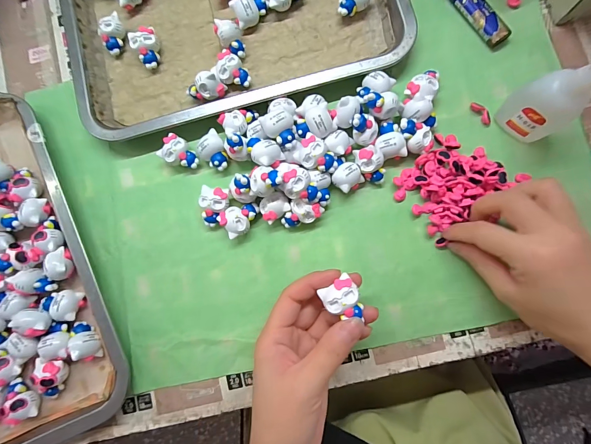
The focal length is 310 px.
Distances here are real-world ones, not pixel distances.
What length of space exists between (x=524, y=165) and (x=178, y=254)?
12.39 inches

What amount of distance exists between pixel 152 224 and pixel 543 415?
122.0 cm

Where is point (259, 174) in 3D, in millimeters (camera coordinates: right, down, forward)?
(-28, -37, 247)

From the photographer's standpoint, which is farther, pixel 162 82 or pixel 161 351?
pixel 162 82

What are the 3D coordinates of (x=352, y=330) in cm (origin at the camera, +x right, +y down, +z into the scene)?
(3.7, 7.0, 20.1)

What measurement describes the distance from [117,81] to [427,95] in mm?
291

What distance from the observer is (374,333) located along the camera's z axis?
10.34 inches

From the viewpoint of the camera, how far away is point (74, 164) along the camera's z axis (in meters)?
0.303

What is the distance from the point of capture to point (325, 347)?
0.648 ft

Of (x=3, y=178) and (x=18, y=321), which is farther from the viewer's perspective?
(x=3, y=178)

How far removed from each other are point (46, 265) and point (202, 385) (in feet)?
0.553

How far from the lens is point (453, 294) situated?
259 millimetres

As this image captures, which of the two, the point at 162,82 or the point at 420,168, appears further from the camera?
the point at 162,82

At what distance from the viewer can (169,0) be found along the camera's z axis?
1.031 ft

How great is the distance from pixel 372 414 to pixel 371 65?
1.128ft

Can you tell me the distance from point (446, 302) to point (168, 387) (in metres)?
0.249

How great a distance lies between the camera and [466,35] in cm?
28.6

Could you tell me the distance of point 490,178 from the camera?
0.251 metres

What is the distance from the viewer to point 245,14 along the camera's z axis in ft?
0.935

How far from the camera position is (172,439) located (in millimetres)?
1028

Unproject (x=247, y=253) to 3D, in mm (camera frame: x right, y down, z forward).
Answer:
(-43, 29, 280)
